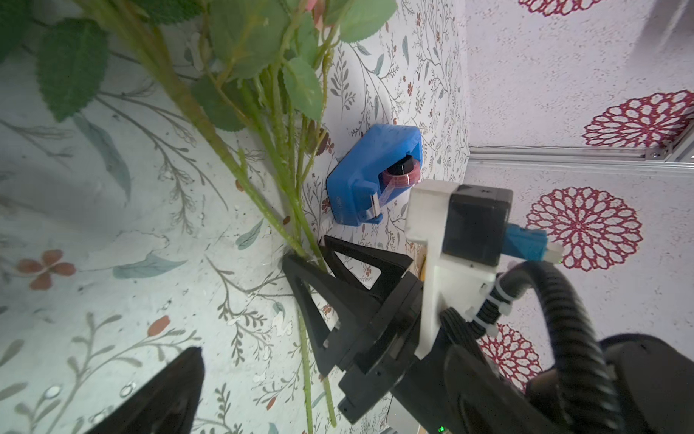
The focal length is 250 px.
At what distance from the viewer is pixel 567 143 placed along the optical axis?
2.228 ft

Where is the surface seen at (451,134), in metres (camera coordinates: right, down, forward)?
(0.213, -0.160, 0.539)

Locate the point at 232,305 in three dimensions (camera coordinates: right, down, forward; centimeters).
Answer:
(-7.4, 5.3, 15.9)

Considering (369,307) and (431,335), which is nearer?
(431,335)

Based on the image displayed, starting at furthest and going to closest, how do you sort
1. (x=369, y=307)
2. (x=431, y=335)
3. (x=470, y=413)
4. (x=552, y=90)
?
1. (x=552, y=90)
2. (x=369, y=307)
3. (x=431, y=335)
4. (x=470, y=413)

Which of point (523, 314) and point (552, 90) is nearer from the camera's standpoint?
point (552, 90)

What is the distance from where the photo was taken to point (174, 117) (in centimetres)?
11.6

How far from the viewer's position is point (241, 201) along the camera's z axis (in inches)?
6.03

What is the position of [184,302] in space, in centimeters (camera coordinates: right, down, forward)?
(-8.9, 4.4, 13.3)

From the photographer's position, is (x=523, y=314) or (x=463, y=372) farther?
(x=523, y=314)

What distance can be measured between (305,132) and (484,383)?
0.151m

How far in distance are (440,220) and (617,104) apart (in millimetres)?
697

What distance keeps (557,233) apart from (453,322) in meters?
0.724

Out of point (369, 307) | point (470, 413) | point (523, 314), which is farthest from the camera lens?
point (523, 314)

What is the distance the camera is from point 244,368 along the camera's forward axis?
17.6 cm

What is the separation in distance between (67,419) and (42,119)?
0.115m

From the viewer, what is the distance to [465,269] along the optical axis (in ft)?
0.404

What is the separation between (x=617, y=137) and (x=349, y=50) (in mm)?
736

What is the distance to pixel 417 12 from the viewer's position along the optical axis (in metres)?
0.319

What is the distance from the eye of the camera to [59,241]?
0.295 ft

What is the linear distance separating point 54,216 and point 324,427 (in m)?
0.310

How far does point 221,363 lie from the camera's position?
6.23 inches

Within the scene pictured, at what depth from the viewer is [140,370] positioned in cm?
12.0
